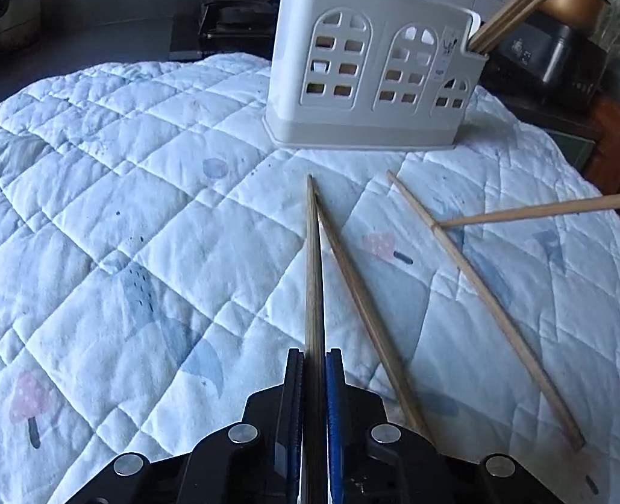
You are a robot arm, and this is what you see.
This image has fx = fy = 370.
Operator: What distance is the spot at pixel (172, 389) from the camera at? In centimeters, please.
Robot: 14.5 cm
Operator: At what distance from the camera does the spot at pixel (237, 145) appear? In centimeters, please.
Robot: 28.7 cm
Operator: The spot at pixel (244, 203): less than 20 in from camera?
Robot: yes
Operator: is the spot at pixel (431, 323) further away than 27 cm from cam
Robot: no
